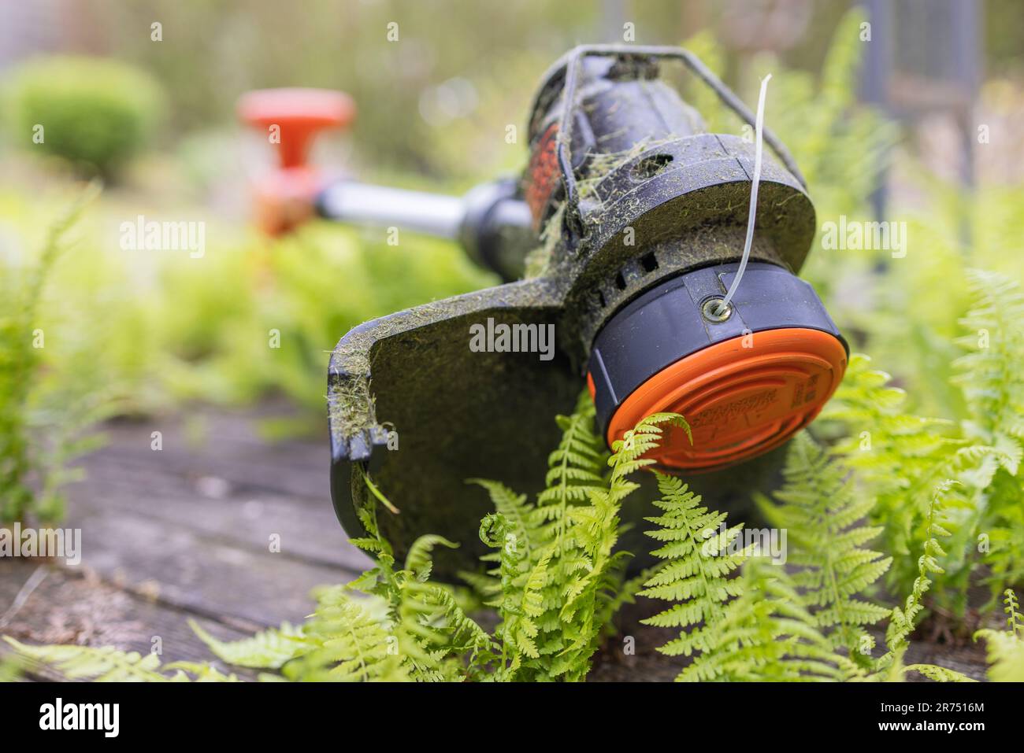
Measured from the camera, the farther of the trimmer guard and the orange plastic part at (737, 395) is the trimmer guard.
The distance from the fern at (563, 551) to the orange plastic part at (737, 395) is 2.9 inches.
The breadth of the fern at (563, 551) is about 2.1 inches.
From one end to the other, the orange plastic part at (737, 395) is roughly 3.1 inches.
